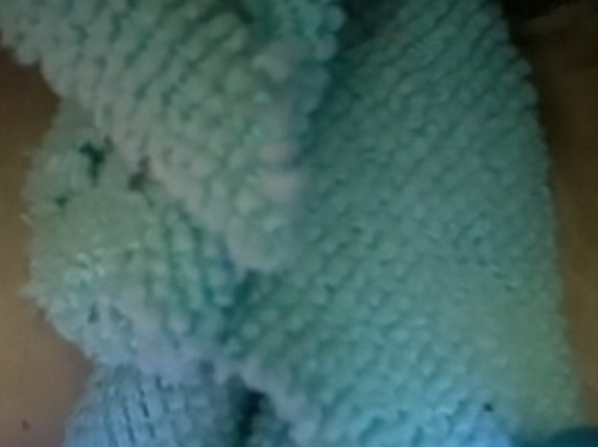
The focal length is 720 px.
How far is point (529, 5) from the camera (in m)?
0.075
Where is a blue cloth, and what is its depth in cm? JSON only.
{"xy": [302, 430], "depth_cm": 5.9}
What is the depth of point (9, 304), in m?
0.081
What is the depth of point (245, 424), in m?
0.063
